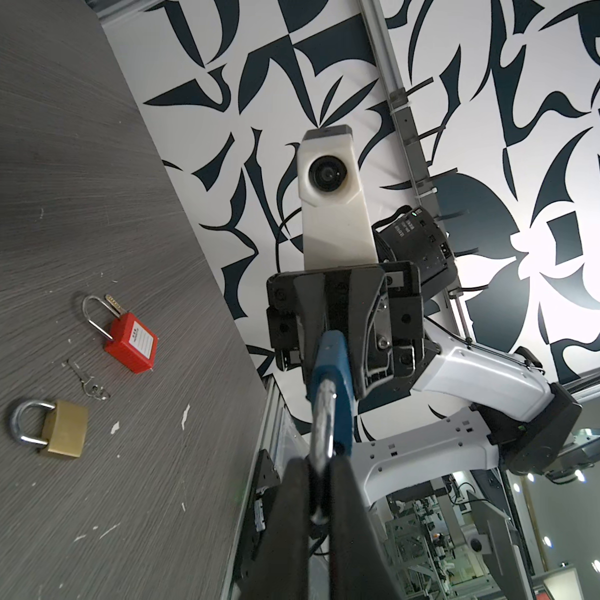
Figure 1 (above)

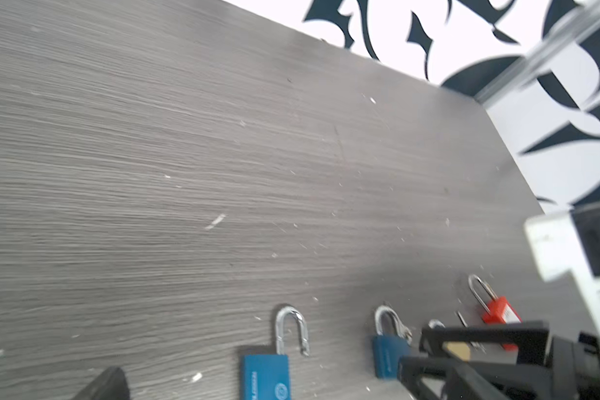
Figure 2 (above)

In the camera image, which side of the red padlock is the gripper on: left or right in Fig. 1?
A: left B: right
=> B: right
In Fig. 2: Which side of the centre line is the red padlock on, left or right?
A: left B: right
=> B: right
